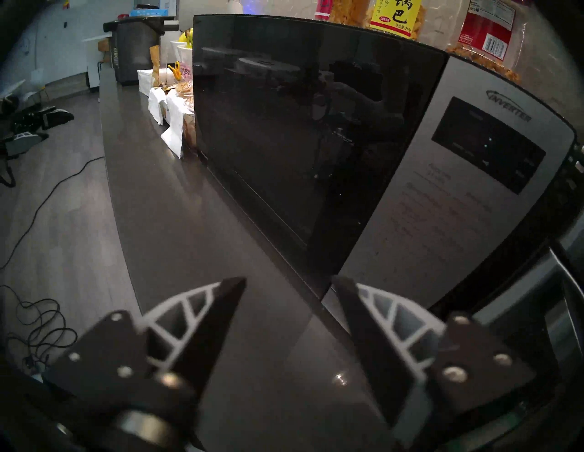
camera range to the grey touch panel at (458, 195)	0.129 meters
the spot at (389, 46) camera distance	0.127 meters
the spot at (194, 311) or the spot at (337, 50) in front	the spot at (194, 311)
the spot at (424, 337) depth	0.069 meters
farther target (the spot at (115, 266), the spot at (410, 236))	the spot at (115, 266)
